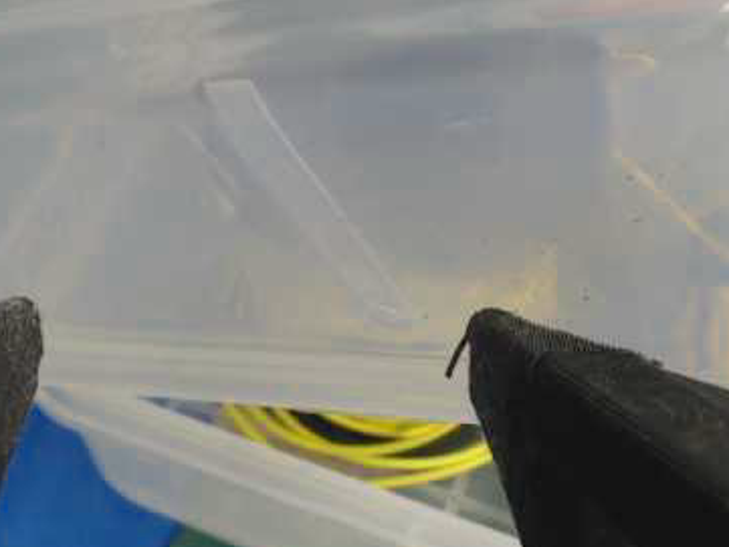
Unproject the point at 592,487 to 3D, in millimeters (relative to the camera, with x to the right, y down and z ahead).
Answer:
(22, 20, 125)

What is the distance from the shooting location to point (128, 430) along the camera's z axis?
26.4 cm

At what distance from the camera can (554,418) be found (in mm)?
135

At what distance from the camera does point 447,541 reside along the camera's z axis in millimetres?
261

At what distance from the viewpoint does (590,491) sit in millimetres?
126

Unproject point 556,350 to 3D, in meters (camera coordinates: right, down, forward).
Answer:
(0.020, 0.008, 0.140)

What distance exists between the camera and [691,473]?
4.03 inches

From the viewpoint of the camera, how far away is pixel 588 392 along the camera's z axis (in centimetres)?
12.5

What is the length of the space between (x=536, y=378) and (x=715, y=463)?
3.8 cm

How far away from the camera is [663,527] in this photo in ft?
0.352

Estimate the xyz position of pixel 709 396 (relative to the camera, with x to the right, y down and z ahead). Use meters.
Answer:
(0.032, 0.011, 0.122)

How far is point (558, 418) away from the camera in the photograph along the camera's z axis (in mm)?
133

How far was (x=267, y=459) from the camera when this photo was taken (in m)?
0.262
